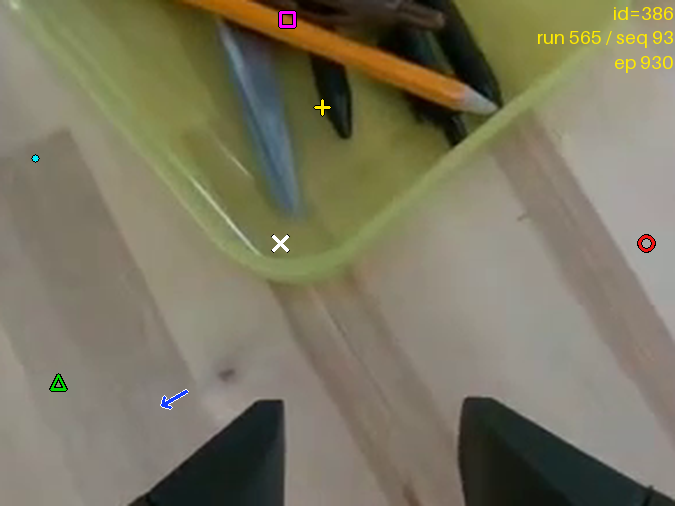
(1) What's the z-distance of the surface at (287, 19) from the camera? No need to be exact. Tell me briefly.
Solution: Depth: 23 cm.
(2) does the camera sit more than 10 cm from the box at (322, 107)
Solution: Yes.
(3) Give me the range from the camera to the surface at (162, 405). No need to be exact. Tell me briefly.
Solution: About 22 cm from the camera.
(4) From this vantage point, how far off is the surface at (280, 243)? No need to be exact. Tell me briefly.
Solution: 23 cm.
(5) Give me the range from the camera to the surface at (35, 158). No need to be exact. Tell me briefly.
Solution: Roughly 24 cm from the viewpoint.
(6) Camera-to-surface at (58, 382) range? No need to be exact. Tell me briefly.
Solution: Somewhere near 22 cm.
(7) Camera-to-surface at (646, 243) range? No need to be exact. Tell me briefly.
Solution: It's about 23 cm away.
